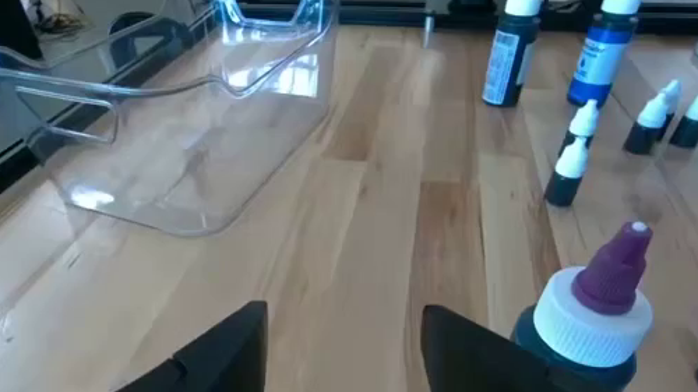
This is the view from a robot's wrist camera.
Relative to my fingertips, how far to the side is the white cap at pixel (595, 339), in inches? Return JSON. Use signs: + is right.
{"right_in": 2.6}
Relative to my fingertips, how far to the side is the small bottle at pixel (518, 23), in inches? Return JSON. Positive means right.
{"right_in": 6.7}
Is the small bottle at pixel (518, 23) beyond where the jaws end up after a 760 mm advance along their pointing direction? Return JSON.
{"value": false}
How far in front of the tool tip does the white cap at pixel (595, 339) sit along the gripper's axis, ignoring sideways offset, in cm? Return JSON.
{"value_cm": 0.9}
